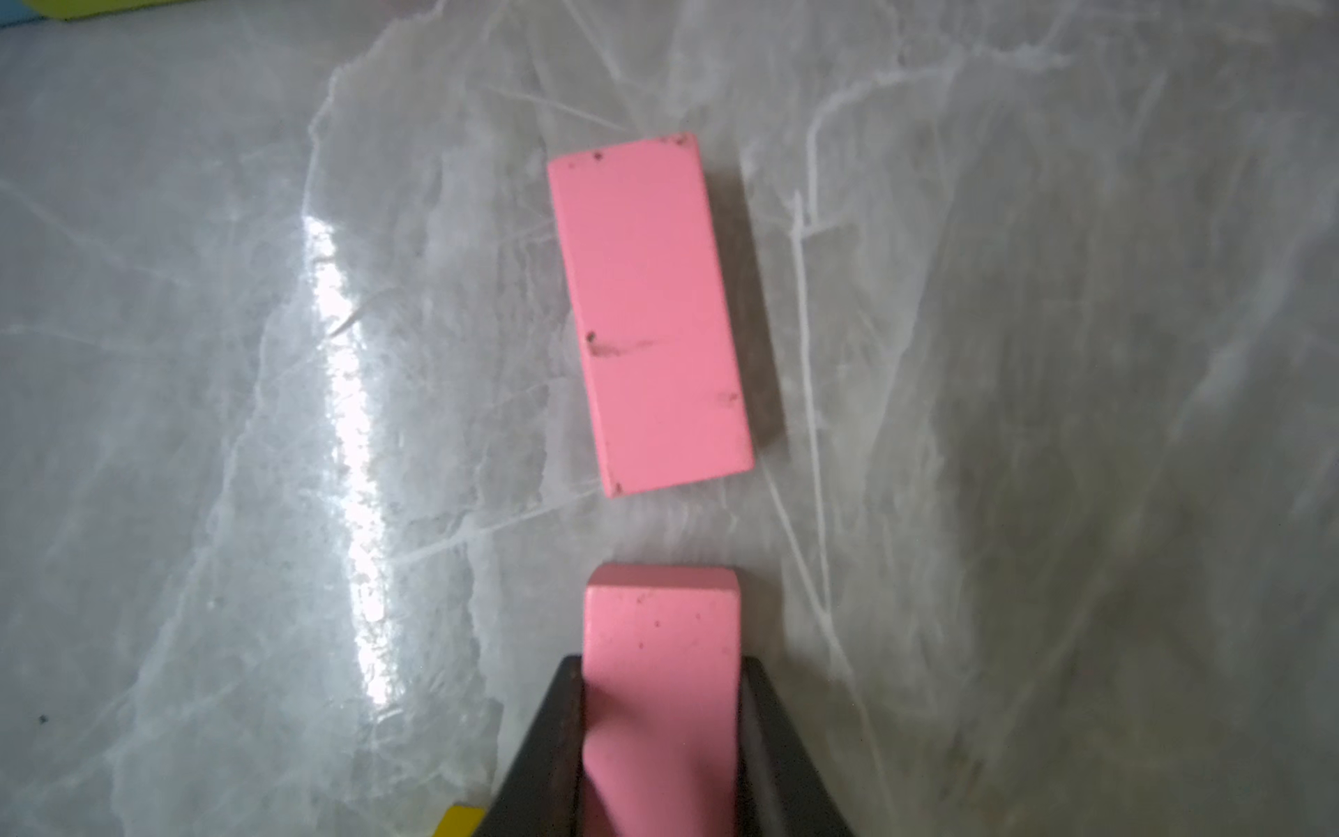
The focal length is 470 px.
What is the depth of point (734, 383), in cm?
8.7
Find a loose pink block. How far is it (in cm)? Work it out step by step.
Pixel: (650, 312)
Endpoints: (577, 327), (725, 301)
Span in pixels = √((725 - 577)² + (327 - 301)²) = 150 px
True span ≈ 2.8 cm
Depth = focal length × true span / span in pixels = 470 × 2.8 / 150 = 8.8 cm
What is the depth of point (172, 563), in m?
0.10
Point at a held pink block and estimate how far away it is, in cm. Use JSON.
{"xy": [664, 629], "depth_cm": 8.5}
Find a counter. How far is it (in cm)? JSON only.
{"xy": [252, 434], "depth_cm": 10.0}
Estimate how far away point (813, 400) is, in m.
0.10
